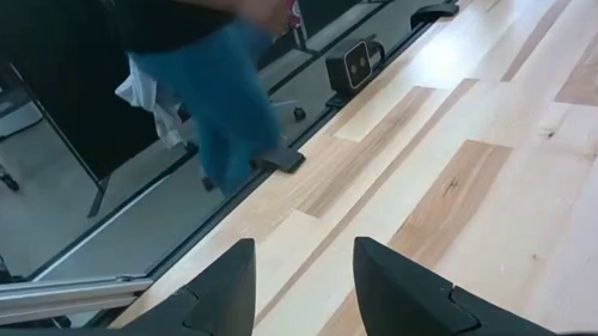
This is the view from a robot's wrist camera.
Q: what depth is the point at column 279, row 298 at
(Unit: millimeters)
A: Close to 268 mm.
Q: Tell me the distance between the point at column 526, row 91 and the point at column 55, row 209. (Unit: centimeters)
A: The distance is about 224.8 cm.
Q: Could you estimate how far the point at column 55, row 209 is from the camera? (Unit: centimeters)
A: The point at column 55, row 209 sits about 199.7 cm away.
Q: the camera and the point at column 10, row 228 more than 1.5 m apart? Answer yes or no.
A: Yes
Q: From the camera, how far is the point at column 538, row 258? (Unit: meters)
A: 0.249 m, roughly.
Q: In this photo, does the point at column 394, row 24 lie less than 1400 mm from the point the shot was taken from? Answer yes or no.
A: No
